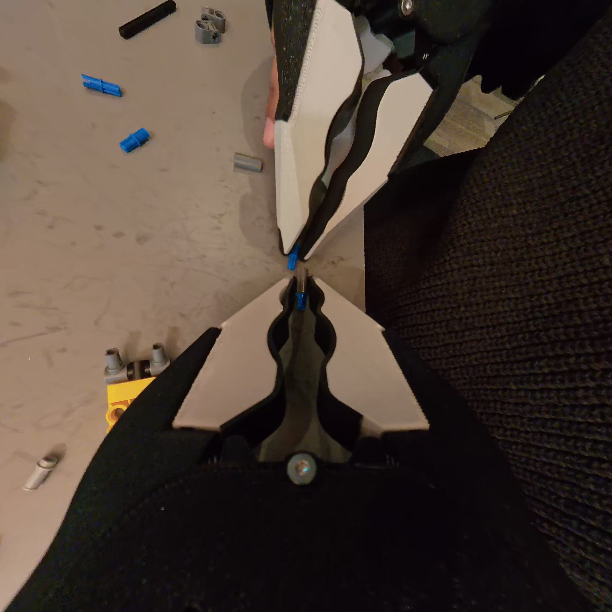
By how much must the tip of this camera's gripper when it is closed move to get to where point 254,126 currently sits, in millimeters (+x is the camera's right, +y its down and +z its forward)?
(-34, -105, 18)

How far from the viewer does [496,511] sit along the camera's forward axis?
4.9 cm

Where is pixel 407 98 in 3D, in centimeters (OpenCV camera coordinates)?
(4.8, -9.7, 12.0)

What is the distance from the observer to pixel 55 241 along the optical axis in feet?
0.379

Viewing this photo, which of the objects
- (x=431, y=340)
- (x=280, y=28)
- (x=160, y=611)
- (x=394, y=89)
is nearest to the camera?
(x=160, y=611)

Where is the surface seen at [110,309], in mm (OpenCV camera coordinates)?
(-89, 2, 118)

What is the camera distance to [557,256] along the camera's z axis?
0.110m

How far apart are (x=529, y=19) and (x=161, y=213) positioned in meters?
0.295

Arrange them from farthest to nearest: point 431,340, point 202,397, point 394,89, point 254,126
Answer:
point 254,126
point 431,340
point 394,89
point 202,397

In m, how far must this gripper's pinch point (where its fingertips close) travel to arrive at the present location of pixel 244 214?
0.055

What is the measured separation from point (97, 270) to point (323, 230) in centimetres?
11.2

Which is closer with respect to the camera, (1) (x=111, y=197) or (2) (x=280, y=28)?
(2) (x=280, y=28)

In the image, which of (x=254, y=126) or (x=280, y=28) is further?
(x=254, y=126)

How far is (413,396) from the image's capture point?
0.234ft

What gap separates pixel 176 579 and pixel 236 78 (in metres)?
0.238

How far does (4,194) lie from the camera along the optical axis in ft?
0.368

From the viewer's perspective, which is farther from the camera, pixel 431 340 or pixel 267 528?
pixel 431 340

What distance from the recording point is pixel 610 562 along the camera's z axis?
85mm

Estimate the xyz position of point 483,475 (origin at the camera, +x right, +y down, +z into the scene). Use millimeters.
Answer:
(38, 36, 55)

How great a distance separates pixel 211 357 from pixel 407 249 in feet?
0.468

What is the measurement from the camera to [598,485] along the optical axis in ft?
0.290

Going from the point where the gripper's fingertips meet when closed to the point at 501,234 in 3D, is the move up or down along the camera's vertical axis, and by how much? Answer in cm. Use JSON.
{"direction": "up", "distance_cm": 2.1}

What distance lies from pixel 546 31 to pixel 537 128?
141mm

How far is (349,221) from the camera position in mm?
184

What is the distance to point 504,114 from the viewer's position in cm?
190.2

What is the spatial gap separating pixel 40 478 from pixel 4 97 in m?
0.168

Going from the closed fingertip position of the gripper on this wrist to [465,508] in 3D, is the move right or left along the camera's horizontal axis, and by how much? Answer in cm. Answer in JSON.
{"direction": "right", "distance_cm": 2.9}
